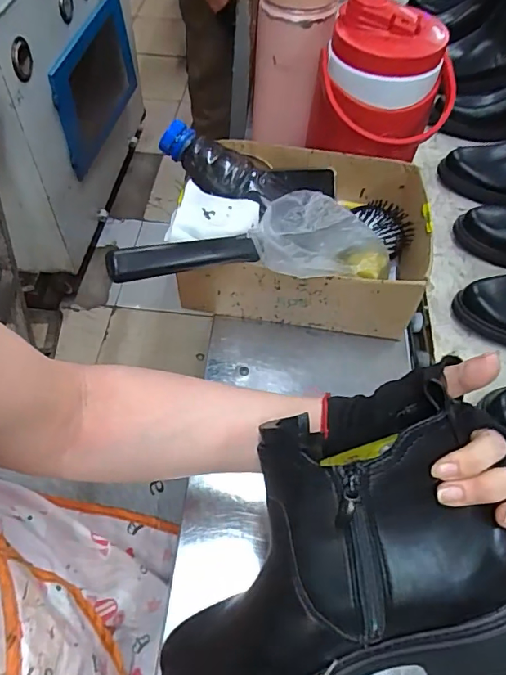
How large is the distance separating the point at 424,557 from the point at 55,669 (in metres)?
0.241

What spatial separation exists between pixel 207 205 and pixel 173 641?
0.395m

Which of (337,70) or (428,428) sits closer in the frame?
(428,428)

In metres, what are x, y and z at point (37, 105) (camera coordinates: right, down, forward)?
(-0.490, -0.528, 1.048)

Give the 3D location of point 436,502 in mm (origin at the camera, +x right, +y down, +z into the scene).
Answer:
(104, 94, 287)

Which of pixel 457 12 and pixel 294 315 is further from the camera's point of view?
pixel 457 12

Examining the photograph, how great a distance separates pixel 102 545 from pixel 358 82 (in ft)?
1.774

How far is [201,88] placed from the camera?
1.162 metres

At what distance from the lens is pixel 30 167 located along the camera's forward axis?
3.536 ft

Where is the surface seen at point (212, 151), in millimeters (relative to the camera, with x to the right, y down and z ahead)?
(-45, -207, 524)

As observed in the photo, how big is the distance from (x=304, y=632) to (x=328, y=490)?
0.098 meters

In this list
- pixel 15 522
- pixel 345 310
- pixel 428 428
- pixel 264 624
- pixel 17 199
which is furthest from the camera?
pixel 17 199

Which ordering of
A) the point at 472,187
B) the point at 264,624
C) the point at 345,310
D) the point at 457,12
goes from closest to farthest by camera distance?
the point at 264,624
the point at 345,310
the point at 472,187
the point at 457,12

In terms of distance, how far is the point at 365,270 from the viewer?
0.518 meters

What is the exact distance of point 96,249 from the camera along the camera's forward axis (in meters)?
1.591

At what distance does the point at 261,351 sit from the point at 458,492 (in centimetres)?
30.0

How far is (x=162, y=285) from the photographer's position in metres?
1.410

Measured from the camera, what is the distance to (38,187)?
1128 mm

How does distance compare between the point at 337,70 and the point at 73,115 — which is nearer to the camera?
the point at 337,70

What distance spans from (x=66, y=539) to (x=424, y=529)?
29.6 cm

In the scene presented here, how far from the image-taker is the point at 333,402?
354 millimetres

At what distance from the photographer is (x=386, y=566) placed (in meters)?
0.297

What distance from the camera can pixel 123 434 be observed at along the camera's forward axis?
12.90 inches
